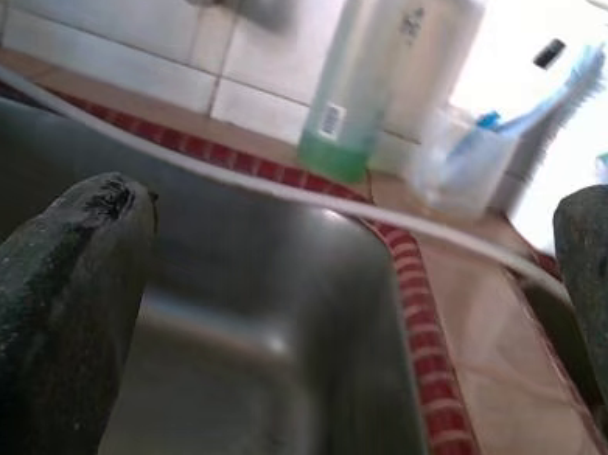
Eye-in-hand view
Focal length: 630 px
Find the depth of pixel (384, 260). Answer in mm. approximately 426mm
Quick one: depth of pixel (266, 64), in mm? approximately 526mm
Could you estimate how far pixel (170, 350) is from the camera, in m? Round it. approximately 0.49m
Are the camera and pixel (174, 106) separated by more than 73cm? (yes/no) no
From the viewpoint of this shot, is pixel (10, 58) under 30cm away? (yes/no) no
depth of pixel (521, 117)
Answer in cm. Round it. approximately 45cm
